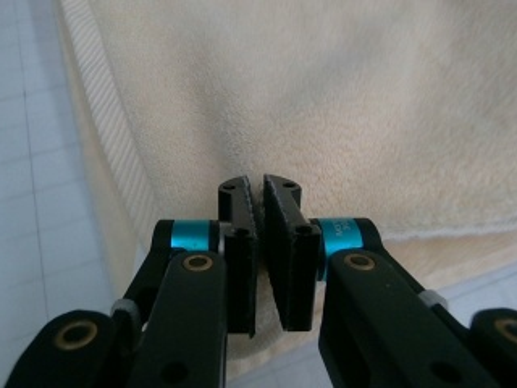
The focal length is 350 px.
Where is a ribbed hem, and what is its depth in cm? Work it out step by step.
Location: (112, 131)
Edges: (96, 127), (125, 117)
Size in pixels = √((125 - 96)² + (127 - 117)²) = 31 px
Actual size ≈ 1.4 cm
Depth = focal length · actual size / size in pixels = 350 · 1.4 / 31 = 15.8 cm
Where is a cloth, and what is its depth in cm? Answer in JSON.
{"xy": [380, 97], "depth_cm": 17.1}
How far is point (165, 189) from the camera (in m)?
0.141
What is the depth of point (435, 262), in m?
0.127
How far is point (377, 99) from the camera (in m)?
0.170
